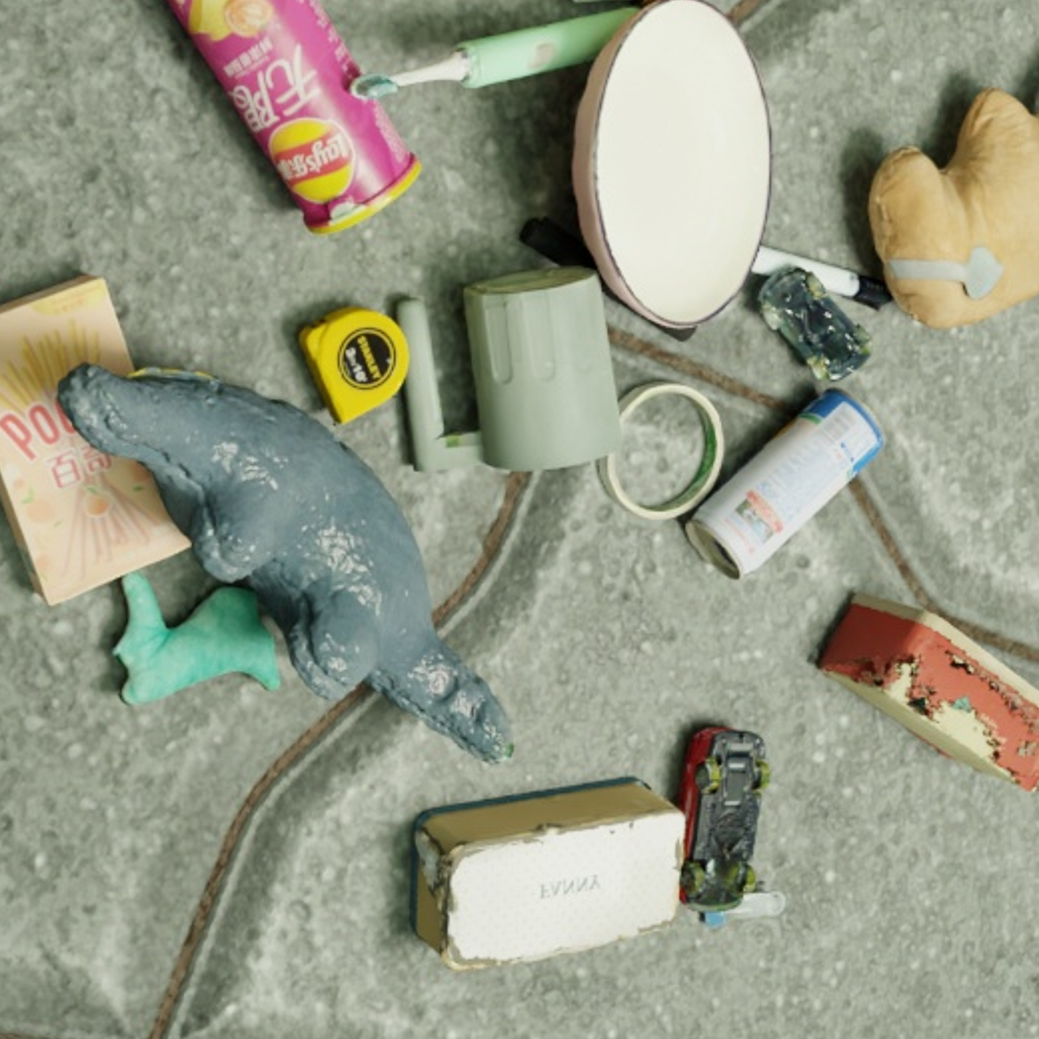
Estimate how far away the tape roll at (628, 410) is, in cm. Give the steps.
Edges: (660, 380), (659, 521)
Physical size ≈ 8.8 cm
Apparent size = sqrt((660 - 659)^2 + (521 - 380)^2) = 141 px
Focal length ≈ 1830 px
Depth = focal length * physical size / apparent size = 1830 * 8.8 / 141 = 114.2 cm
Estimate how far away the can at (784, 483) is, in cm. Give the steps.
Edges: (705, 560), (865, 408)
Physical size ≈ 14.1 cm
Apparent size = sqrt((865 - 705)^2 + (560 - 408)^2) = 221 px
Depth = focal length * physical size / apparent size = 1830 * 14.1 / 221 = 116.8 cm
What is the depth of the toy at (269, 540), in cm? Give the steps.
Edges: (153, 372), (505, 759)
Physical size ≈ 27.9 cm
Apparent size = sqrt((505 - 153)^2 + (759 - 372)^2) = 523 px
Depth = focal length * physical size / apparent size = 1830 * 27.9 / 523 = 97.6 cm
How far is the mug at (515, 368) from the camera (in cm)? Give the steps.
Edges: (404, 391), (619, 392)
Physical size ≈ 12.4 cm
Apparent size = sqrt((619 - 404)^2 + (392 - 391)^2) = 215 px
Depth = focal length * physical size / apparent size = 1830 * 12.4 / 215 = 105.5 cm
